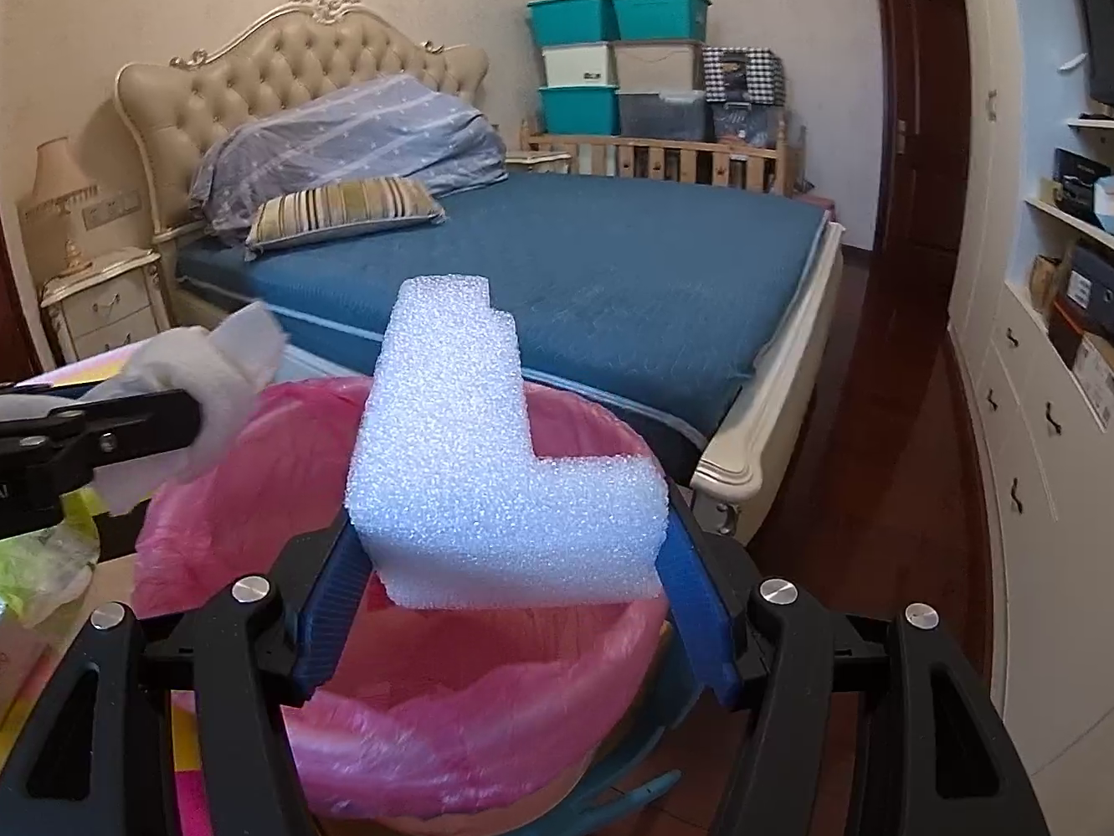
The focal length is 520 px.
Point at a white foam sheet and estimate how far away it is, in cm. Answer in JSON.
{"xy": [459, 517], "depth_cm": 9.5}
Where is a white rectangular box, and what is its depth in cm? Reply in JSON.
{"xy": [585, 63], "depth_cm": 291.0}
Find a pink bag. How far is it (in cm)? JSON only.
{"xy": [446, 709], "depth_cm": 11.7}
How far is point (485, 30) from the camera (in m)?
2.784
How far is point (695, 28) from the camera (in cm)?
245.1
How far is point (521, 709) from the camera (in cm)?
11.7
